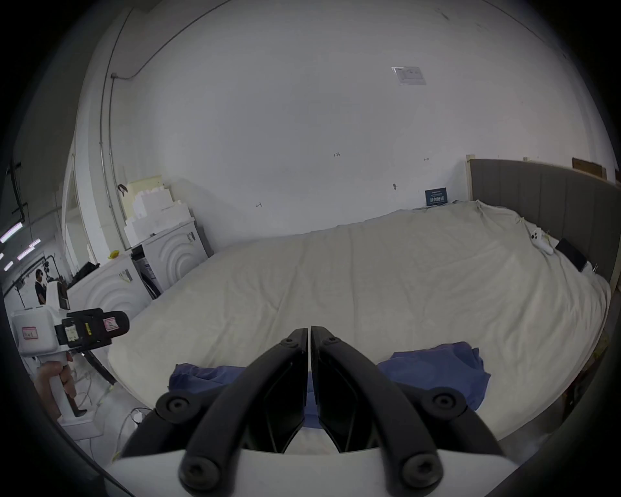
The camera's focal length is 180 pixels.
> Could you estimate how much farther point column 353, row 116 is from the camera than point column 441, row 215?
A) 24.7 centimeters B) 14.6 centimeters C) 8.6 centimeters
B)
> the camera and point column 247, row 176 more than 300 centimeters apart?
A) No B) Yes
A)
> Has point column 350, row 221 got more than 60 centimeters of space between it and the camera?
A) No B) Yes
B)
